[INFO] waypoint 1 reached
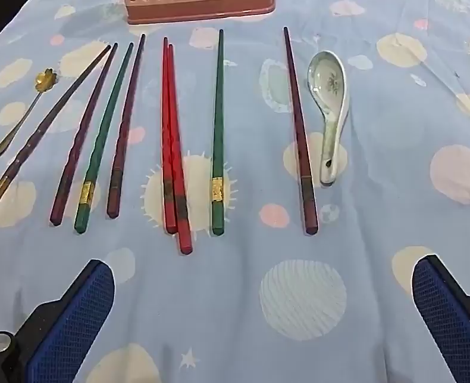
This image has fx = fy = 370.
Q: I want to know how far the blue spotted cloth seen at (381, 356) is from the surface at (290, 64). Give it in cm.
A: 25.4 centimetres.
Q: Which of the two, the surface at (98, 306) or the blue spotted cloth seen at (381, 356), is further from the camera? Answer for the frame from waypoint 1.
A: The blue spotted cloth seen at (381, 356).
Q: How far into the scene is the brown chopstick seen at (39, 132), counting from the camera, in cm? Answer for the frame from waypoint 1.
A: 30.8 centimetres.
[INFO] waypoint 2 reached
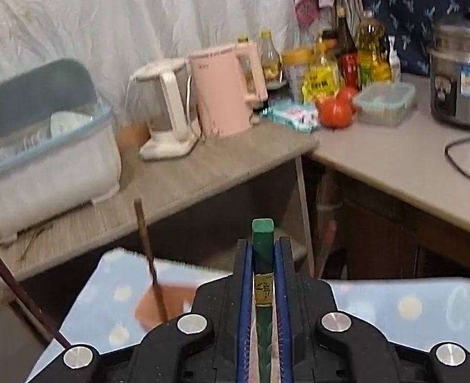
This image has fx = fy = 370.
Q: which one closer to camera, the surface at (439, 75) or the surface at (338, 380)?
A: The surface at (338, 380).
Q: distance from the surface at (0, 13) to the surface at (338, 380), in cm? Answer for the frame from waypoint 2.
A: 102.5 centimetres.
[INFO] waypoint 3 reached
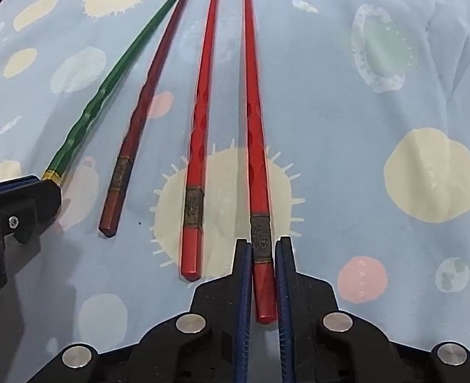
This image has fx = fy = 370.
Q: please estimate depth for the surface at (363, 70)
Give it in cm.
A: 17.8 centimetres.
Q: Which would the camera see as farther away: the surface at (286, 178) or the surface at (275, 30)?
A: The surface at (275, 30).
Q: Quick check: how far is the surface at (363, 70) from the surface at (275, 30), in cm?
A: 6.3 centimetres.
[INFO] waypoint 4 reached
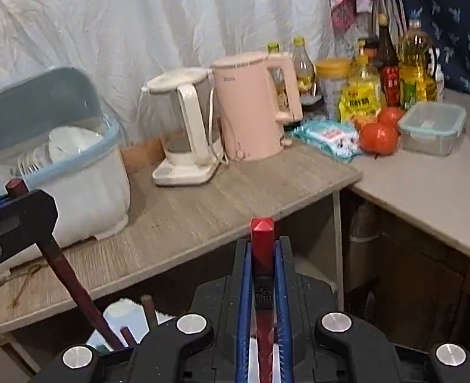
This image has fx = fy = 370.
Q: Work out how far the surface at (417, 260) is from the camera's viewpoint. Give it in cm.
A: 80.6 centimetres.
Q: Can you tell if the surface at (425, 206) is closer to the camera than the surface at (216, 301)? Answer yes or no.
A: No.
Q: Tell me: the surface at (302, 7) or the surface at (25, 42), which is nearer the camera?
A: The surface at (25, 42).
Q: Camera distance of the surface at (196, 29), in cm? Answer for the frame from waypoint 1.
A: 37.7 centimetres.
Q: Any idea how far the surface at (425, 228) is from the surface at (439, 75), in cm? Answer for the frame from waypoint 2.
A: 37.3 centimetres.
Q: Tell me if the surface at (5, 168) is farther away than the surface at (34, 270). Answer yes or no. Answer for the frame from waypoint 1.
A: Yes.
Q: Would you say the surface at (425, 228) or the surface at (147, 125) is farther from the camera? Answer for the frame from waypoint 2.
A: The surface at (147, 125).
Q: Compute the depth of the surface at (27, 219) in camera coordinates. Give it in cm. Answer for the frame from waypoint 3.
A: 14.2 centimetres.
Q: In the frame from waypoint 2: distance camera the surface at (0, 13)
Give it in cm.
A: 72.2 centimetres.
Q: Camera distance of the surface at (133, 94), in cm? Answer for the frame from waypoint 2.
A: 100.9 centimetres.
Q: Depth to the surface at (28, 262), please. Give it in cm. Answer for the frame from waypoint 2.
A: 64.4 centimetres.
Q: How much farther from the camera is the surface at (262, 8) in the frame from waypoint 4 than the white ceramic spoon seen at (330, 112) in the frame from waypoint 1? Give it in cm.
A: 64.6 centimetres.
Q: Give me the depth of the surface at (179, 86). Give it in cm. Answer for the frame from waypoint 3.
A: 20.0 centimetres.
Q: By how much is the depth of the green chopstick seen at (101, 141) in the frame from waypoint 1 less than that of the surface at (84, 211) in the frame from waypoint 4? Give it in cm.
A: 33.4 centimetres.
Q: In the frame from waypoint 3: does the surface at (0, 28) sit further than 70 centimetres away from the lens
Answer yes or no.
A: No.
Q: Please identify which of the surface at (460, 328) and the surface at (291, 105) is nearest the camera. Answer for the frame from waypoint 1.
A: The surface at (460, 328).
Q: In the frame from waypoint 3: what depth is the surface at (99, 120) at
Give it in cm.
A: 20.0 centimetres.
